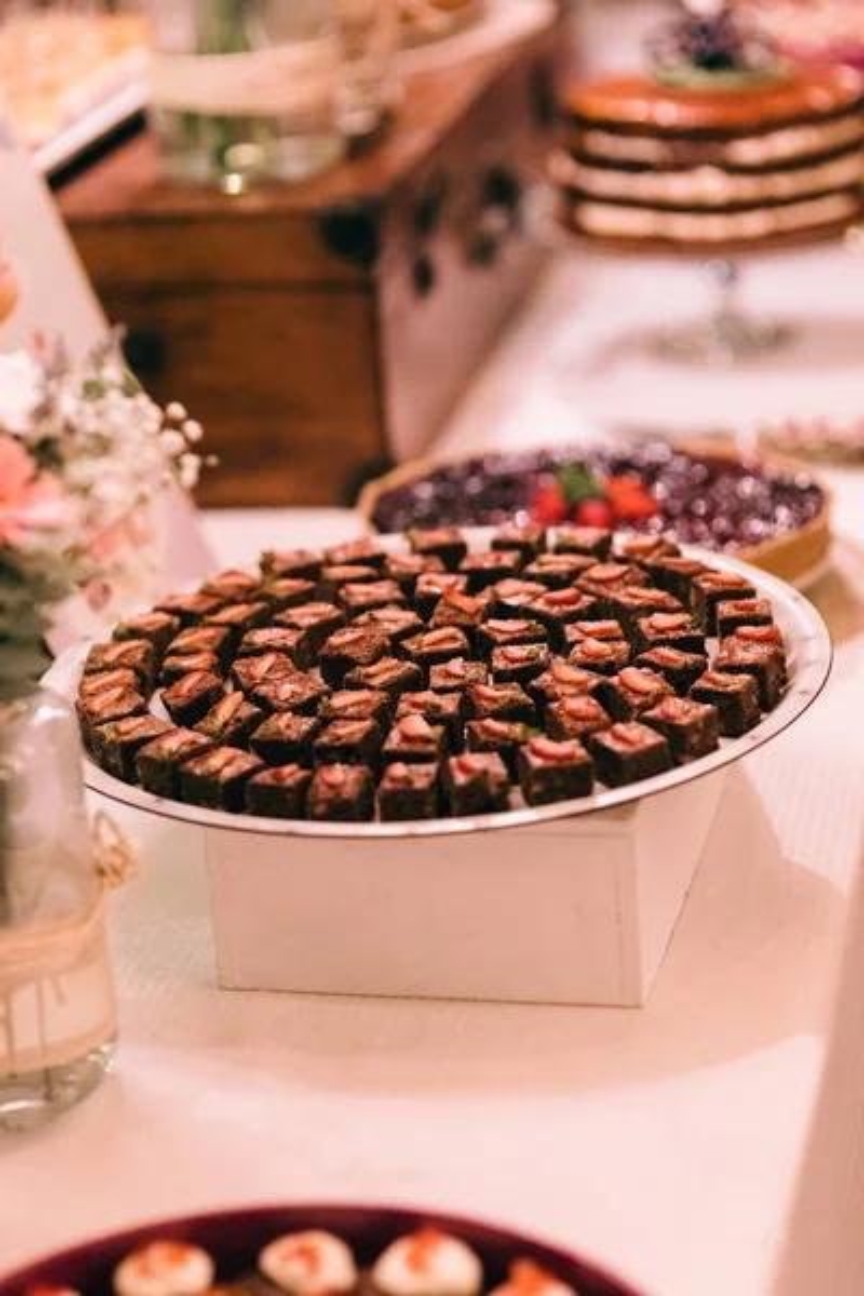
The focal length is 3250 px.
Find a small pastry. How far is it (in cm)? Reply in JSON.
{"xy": [309, 1264], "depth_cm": 120.9}
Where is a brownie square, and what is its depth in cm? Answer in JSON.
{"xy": [219, 778], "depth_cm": 143.8}
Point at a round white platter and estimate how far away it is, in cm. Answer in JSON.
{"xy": [785, 716], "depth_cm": 146.2}
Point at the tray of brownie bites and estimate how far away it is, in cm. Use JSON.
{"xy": [441, 679], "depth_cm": 152.3}
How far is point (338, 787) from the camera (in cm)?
142.7
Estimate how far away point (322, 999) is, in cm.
150.6
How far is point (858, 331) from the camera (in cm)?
266.2
